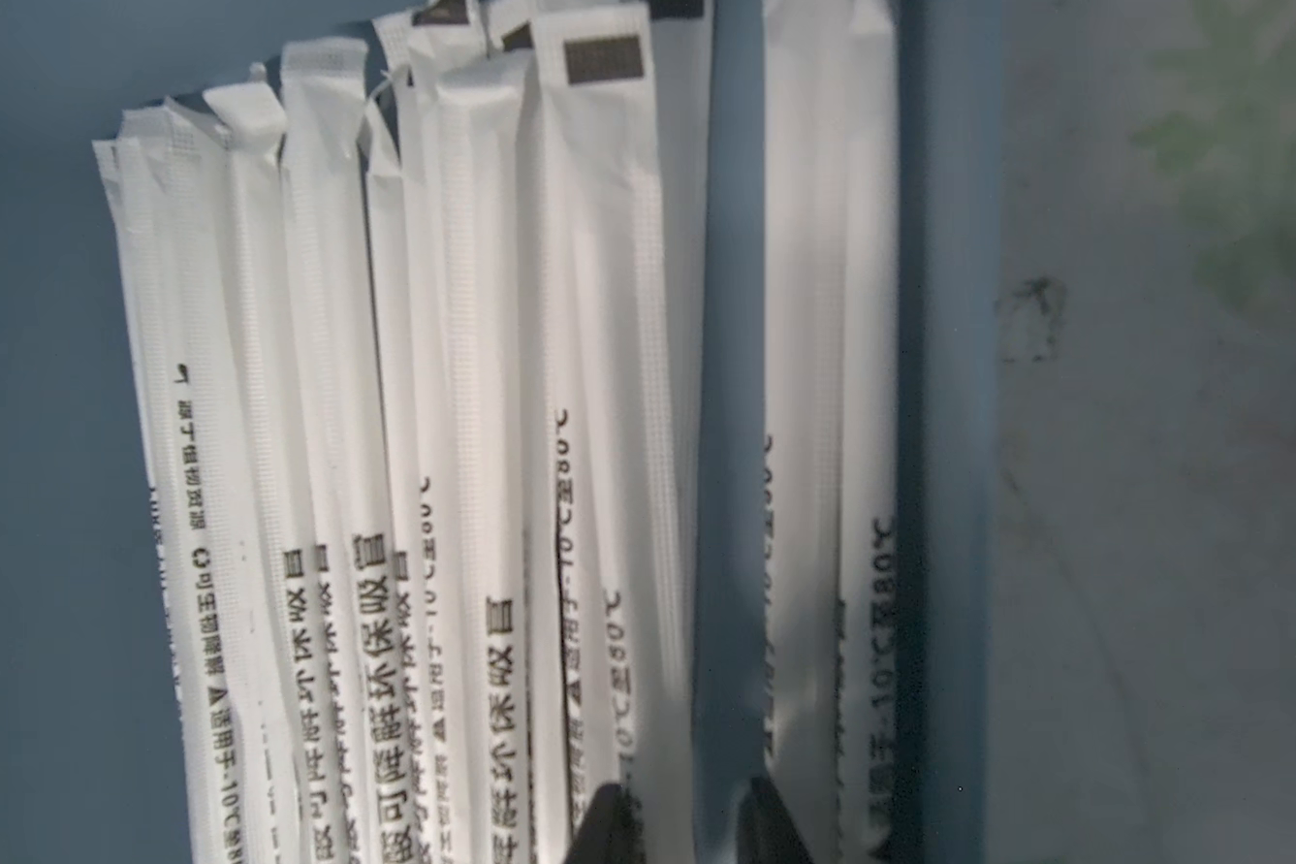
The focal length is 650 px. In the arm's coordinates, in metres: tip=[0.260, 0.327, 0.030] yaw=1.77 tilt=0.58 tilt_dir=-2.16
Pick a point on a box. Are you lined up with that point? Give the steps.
Box: at (31, 435)
Going straight down, the gripper lands at: (685, 784)
Offset right in the picture ≈ -0.136 m
Offset up in the picture ≈ 0.047 m
Picture right, in the arm's axes = (cos(yaw), sin(yaw)) = (cos(1.77), sin(1.77)) = (-0.198, 0.980)
Picture up, in the arm's axes = (-sin(yaw), cos(yaw)) = (-0.980, -0.198)
Move = offset right × picture right + offset up × picture up = -0.136 × (-0.198, 0.980) + 0.047 × (-0.980, -0.198) = (-0.019, -0.143) m
Goal = tip + move = (0.260, 0.327) + (-0.019, -0.143) = (0.241, 0.184) m
Length of the move = √((-0.019)² + (-0.143)²) = 0.144 m
Lined up (within 0.02 m)? 0.144 ≥ 0.02, so no
